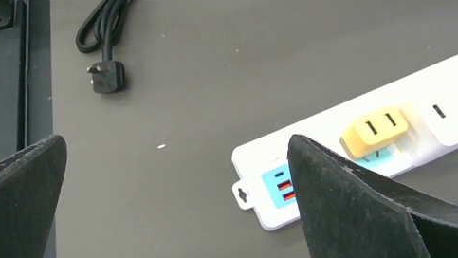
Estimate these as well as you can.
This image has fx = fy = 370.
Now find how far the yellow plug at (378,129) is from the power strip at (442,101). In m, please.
0.05
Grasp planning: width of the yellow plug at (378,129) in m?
0.03
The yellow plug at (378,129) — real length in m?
0.05
